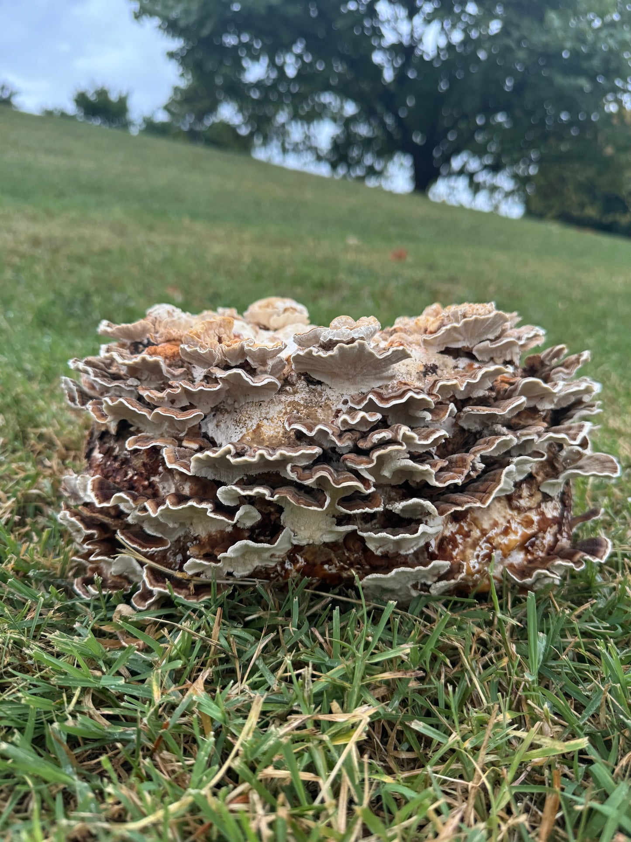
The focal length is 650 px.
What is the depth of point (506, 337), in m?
0.30
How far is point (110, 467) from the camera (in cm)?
30.5
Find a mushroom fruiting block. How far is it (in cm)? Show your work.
Location: (329, 454)
Edge pixels: (89, 454), (611, 458)
Apparent span = √((611 − 89)² + (458 − 454)²) = 522 px
Real span ≈ 24.0 cm
Distance = focal length × real span ÷ apparent span = 650 × 24.0 ÷ 522 = 29.9 cm
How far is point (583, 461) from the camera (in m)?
0.31
